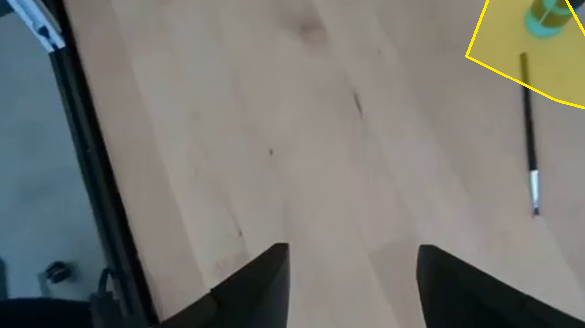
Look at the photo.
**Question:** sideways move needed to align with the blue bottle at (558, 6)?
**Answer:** Right: 17.1 cm.

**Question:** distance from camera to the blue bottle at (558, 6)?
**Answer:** Approximately 29.7 cm.

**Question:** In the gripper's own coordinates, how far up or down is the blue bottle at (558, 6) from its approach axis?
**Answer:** Up: 8.7 cm.

